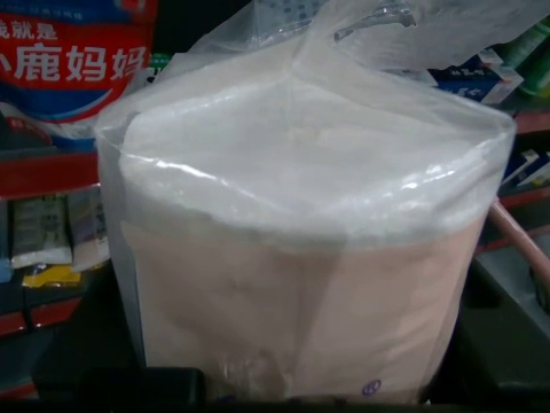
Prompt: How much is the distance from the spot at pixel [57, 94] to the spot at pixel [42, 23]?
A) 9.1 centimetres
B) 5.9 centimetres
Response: B) 5.9 centimetres

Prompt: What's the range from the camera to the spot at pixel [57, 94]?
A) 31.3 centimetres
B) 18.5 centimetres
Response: A) 31.3 centimetres

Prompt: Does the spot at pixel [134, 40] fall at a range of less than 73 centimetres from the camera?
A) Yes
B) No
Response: A) Yes

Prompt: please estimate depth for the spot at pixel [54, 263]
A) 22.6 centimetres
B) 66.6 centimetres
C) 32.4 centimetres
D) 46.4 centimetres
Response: B) 66.6 centimetres

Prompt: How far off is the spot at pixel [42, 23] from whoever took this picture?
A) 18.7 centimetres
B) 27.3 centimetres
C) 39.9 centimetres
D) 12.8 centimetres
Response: B) 27.3 centimetres

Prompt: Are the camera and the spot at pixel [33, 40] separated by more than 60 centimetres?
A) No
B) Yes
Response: A) No

